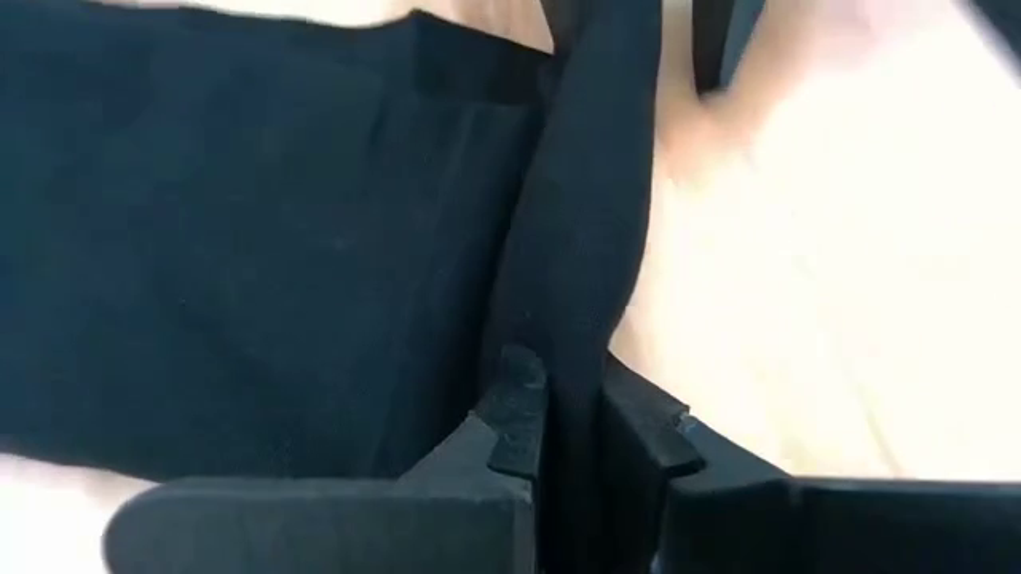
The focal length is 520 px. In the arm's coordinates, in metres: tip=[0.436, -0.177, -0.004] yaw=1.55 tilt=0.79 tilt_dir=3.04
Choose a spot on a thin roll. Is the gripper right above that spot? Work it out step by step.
Thin roll: at (583, 239)
Going straight down, the gripper lands at: (562, 382)
Error right in the image ≈ 0.002 m
Error up in the image ≈ 0.023 m
Image right, in the arm's axes = (cos(yaw), sin(yaw)) = (cos(1.55), sin(1.55)) = (0.021, 1.000)
Image up, in the arm's axes = (-sin(yaw), cos(yaw)) = (-1.000, 0.021)
Move = error right × image right + error up × image up = 0.002 × (0.021, 1.000) + 0.023 × (-1.000, 0.021) = (-0.023, 0.002) m
Target = tip + move = (0.436, -0.177) + (-0.023, 0.002) = (0.413, -0.175) m
Distance to move = √((-0.023)² + 0.002²) = 0.023 m
Lined up (within 0.02 m)? 0.023 ≥ 0.02, so no
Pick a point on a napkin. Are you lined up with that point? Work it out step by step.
Napkin: at (241, 239)
Going straight down, the gripper lands at: (562, 382)
Error right in the image ≈ -0.071 m
Error up in the image ≈ 0.029 m
Image right, in the arm's axes = (cos(yaw), sin(yaw)) = (cos(1.55), sin(1.55)) = (0.021, 1.000)
Image up, in the arm's axes = (-sin(yaw), cos(yaw)) = (-1.000, 0.021)
Move = error right × image right + error up × image up = -0.071 × (0.021, 1.000) + 0.029 × (-1.000, 0.021) = (-0.030, -0.070) m
Target = tip + move = (0.436, -0.177) + (-0.030, -0.070) = (0.406, -0.247) m
Distance to move = √((-0.030)² + (-0.070)²) = 0.076 m
Lined up (within 0.02 m)? 0.076 ≥ 0.02, so no
